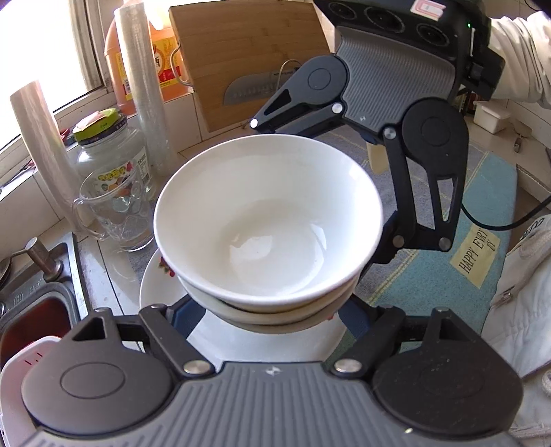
Q1. Is a cutting board in the frame?
A1. Yes.

Q2. Is the gap between the camera and the spot at pixel (x=99, y=336) smaller than 0.03 m?
A2. No.

Q3. Looking at this photo, what's the depth of the green-lidded jar in meters? (Use "N/A" if it's out of view.)
A3. 0.291

Q4. What depth does the camera see the white plate at (x=158, y=292) at in meters? (Use "N/A" if it's out of view.)
A4. 0.210

Q5. Where along the depth axis is the spot at pixel (x=205, y=88), counting from the camera in meters?
A5. 0.365

Q6. How far into the scene is the blue mat at (x=465, y=241), counting from the camera in meters? (Use "N/A" if it's out of view.)
A6. 0.275

